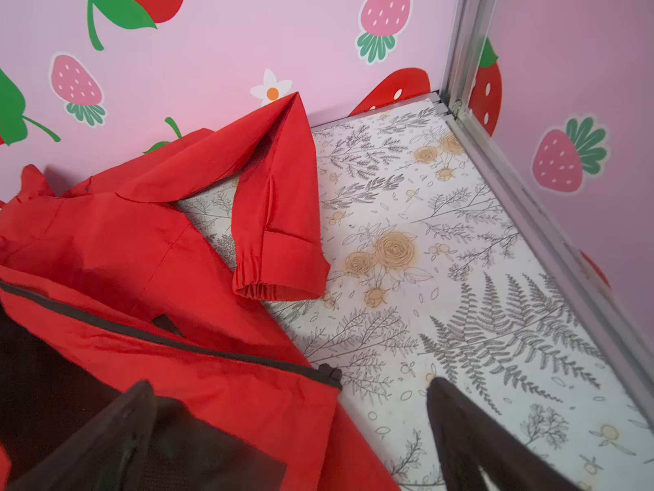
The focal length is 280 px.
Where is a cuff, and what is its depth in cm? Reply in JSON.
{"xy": [287, 275], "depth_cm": 25.7}
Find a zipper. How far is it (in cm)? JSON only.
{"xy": [328, 375], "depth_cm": 21.4}
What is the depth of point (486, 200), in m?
0.302
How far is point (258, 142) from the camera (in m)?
0.356
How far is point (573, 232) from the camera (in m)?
0.287
